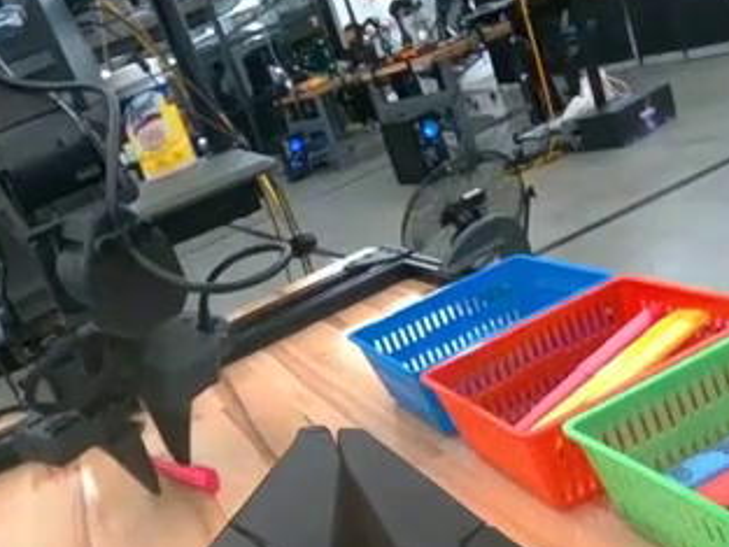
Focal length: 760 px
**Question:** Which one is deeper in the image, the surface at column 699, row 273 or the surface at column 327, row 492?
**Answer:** The surface at column 699, row 273, it's more distant.

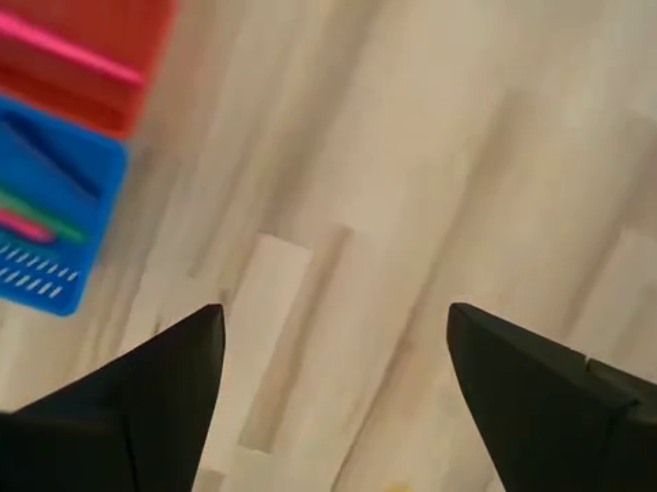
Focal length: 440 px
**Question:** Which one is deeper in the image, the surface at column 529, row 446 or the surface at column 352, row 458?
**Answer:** The surface at column 352, row 458, it's more distant.

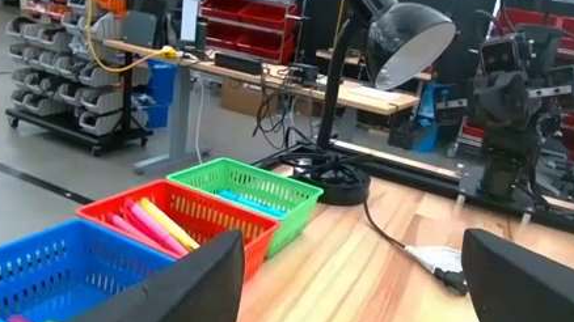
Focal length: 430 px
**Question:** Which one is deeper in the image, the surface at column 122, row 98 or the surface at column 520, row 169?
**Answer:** The surface at column 122, row 98, it's more distant.

